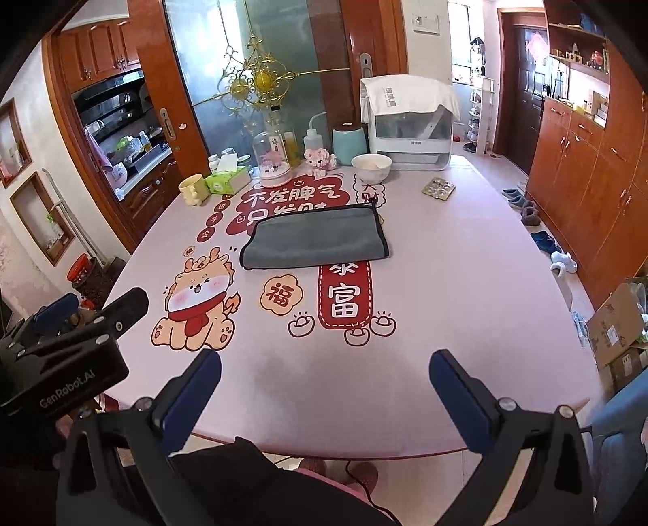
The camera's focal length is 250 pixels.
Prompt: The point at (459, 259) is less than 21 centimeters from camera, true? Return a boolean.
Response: False

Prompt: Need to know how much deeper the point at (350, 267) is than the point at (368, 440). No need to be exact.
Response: Approx. 20 centimeters

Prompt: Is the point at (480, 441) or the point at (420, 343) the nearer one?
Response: The point at (480, 441)

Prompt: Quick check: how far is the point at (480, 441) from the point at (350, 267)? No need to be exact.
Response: Approx. 42 centimeters

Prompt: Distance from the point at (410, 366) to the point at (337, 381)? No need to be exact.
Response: Approx. 11 centimeters

